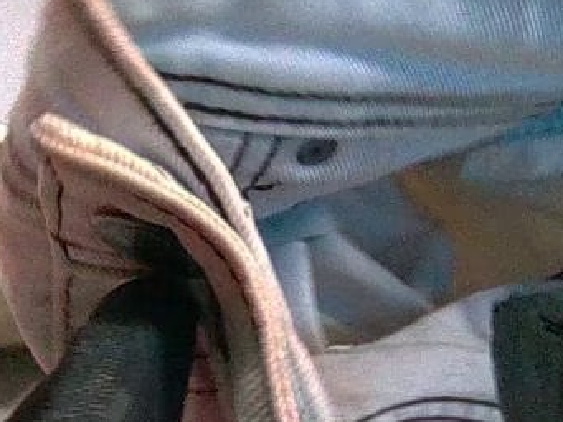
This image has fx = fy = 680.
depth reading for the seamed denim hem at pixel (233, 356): 8.6 centimetres
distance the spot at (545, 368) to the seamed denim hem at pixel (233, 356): 3.8 centimetres
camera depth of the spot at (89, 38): 8.1 centimetres
